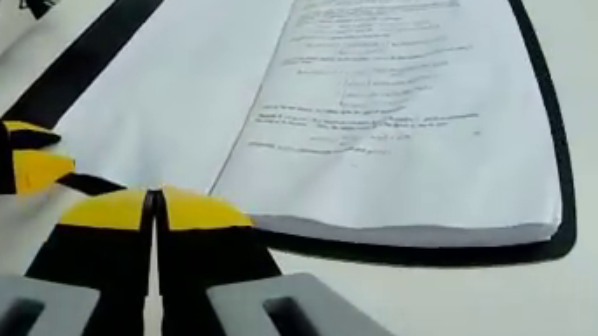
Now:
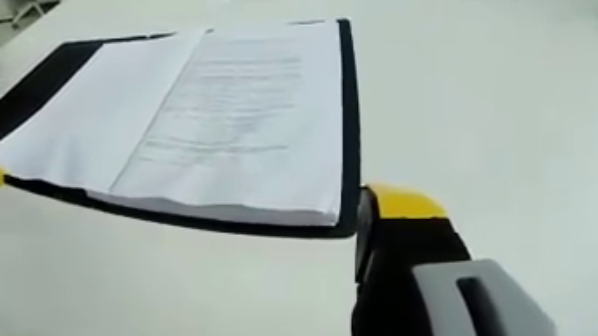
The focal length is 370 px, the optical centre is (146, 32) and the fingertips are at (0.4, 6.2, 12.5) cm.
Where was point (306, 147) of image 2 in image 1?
[506, 113]
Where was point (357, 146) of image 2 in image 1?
[556, 107]
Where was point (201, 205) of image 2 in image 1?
[370, 227]
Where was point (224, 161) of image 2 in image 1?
[390, 144]
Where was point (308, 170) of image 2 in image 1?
[520, 152]
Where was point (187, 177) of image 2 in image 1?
[336, 175]
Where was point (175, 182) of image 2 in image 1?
[318, 185]
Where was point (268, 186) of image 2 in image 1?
[472, 187]
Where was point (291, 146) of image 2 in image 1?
[483, 112]
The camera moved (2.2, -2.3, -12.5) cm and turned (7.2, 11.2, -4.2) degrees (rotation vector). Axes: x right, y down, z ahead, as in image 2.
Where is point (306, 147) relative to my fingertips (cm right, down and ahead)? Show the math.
In image 1: (506, 113)
Lens distortion: too large to triangulate
Depth by eye ≈ 26.4 cm
Right of the camera ≈ 12.8 cm
Down from the camera ≈ 9.2 cm
Offset = (right, down, depth) − fingertips = (12.8, 9.2, 26.4) − (0.4, 6.2, 12.5) = (12.4, 3.0, 13.9) cm
Would closing now pinch that exact spot? no
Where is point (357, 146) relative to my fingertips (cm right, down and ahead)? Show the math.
In image 1: (556, 107)
Lens distortion: too large to triangulate
Depth by eye ≈ 25.7 cm
Right of the camera ≈ 17.3 cm
Down from the camera ≈ 9.3 cm
Offset = (right, down, depth) − fingertips = (17.3, 9.3, 25.7) − (0.4, 6.2, 12.5) = (16.9, 3.1, 13.2) cm
Would closing now pinch that exact spot? no
